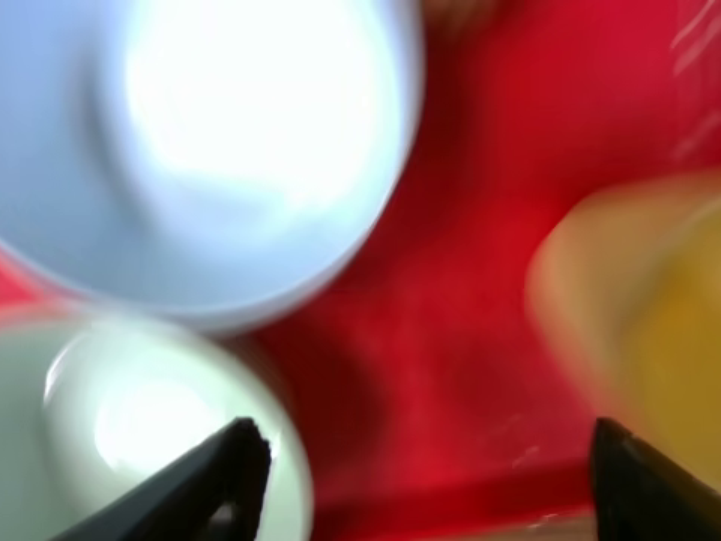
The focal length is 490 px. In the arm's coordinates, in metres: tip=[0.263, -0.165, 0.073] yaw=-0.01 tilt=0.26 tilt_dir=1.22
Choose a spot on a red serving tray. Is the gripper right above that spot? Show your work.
Red serving tray: pixel (576, 107)
Where the gripper would land: (405, 318)
Offset right in the picture ≈ 0.057 m
Offset up in the picture ≈ 0.074 m
Picture right, in the arm's axes = (cos(yaw), sin(yaw)) = (cos(-0.01), sin(-0.01)) = (1.000, -0.010)
Picture up, in the arm's axes = (-sin(yaw), cos(yaw)) = (0.010, 1.000)
Move = offset right × picture right + offset up × picture up = 0.057 × (1.000, -0.010) + 0.074 × (0.010, 1.000) = (0.058, 0.073) m
Goal = tip + move = (0.263, -0.165) + (0.058, 0.073) = (0.321, -0.092) m
Length of the move = √(0.058² + 0.073²) = 0.093 m
Lined up (within 0.02 m)? 0.093 ≥ 0.02, so no
